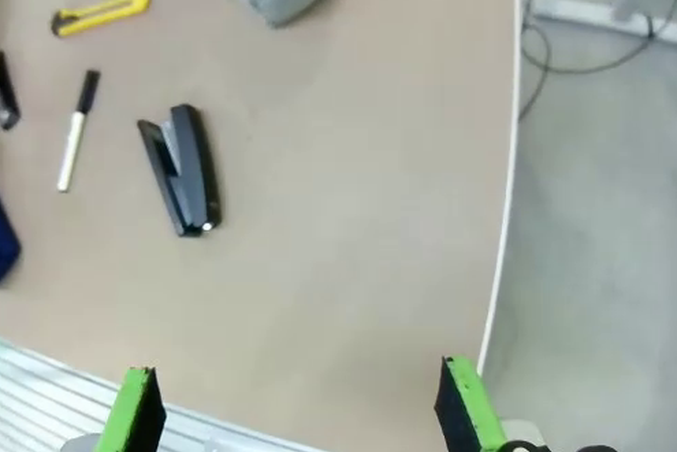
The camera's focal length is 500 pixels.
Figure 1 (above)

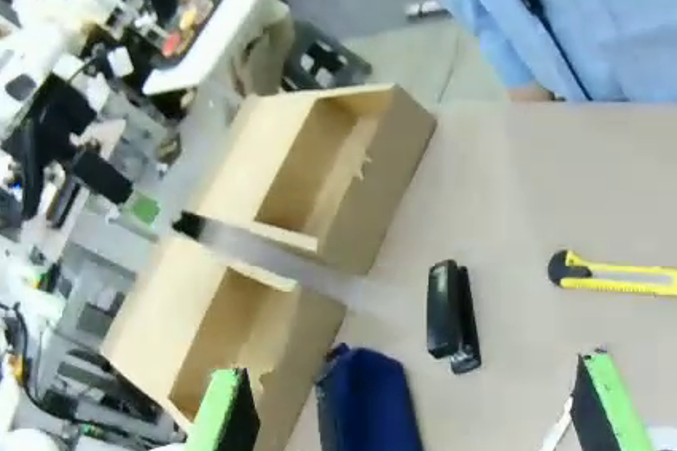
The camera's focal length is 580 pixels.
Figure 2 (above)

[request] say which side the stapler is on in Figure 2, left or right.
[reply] right
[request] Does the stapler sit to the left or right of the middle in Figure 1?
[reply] left
